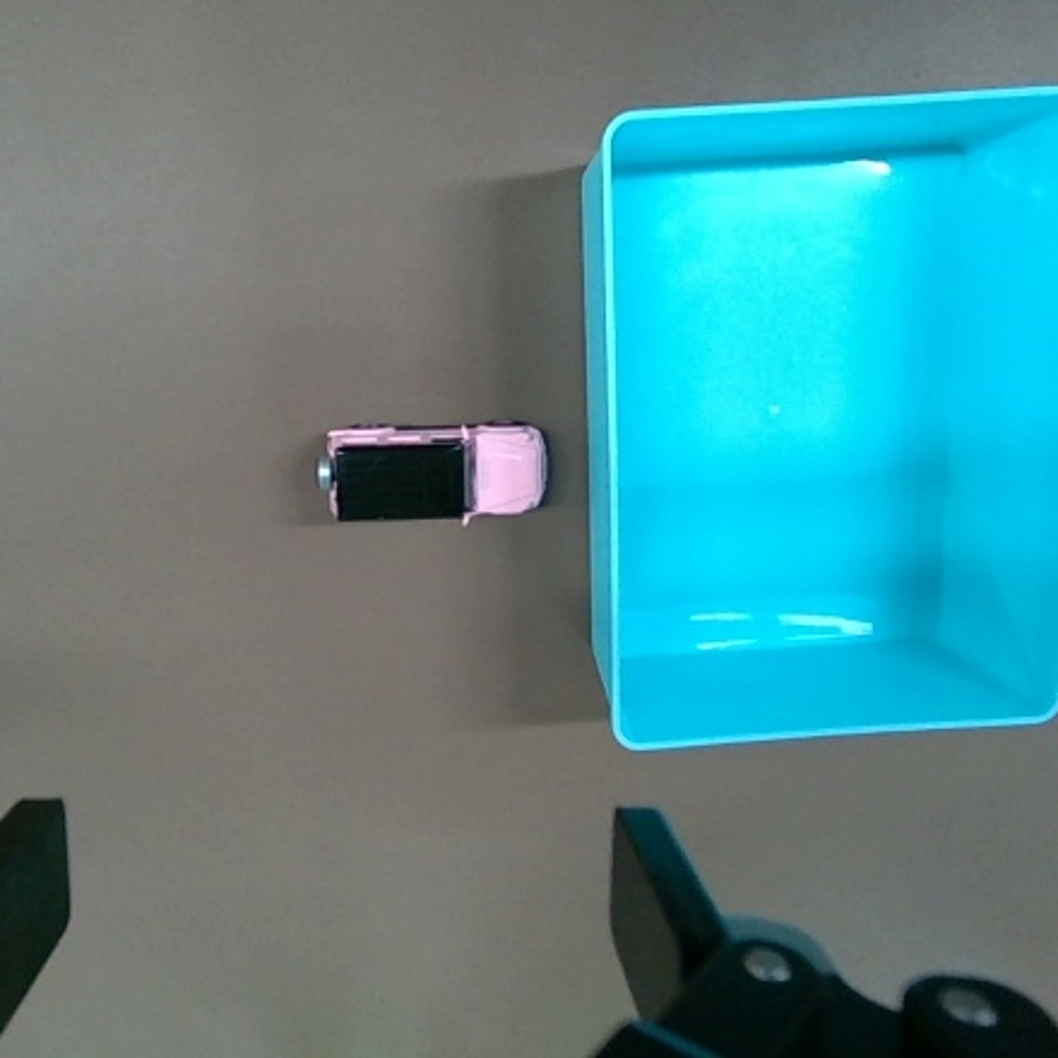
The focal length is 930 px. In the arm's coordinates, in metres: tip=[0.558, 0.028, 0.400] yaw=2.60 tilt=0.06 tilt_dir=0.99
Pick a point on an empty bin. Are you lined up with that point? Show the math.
Empty bin: pixel (602, 434)
Going straight down, the gripper lands at: (385, 479)
Gap right in the image ~ 0.114 m
Gap up in the image ~ 0.028 m
Image right, in the arm's axes = (cos(yaw), sin(yaw)) = (cos(2.60), sin(2.60)) = (-0.857, 0.516)
Image up, in the arm's axes = (-sin(yaw), cos(yaw)) = (-0.516, -0.857)
Move = gap right * image right + gap up * image up = 0.114 * (-0.857, 0.516) + 0.028 * (-0.516, -0.857) = (-0.112, 0.035) m
Goal = tip + move = (0.558, 0.028) + (-0.112, 0.035) = (0.446, 0.063) m
Distance to move = sqrt((-0.112)**2 + 0.035**2) = 0.117 m
Lined up (within 0.02 m)? 0.117 >= 0.02, so no
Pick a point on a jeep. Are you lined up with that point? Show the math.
Jeep: pixel (434, 477)
Going straight down, the gripper lands at: (385, 479)
Gap right in the image ~ 0.026 m
Gap up in the image ~ 0.001 m
Image right, in the arm's axes = (cos(yaw), sin(yaw)) = (cos(2.60), sin(2.60)) = (-0.857, 0.516)
Image up, in the arm's axes = (-sin(yaw), cos(yaw)) = (-0.516, -0.857)
Move = gap right * image right + gap up * image up = 0.026 * (-0.857, 0.516) + 0.001 * (-0.516, -0.857) = (-0.023, 0.013) m
Goal = tip + move = (0.558, 0.028) + (-0.023, 0.013) = (0.535, 0.041) m
Distance to move = sqrt((-0.023)**2 + 0.013**2) = 0.026 m
Lined up (within 0.02 m)? 0.026 >= 0.02, so no
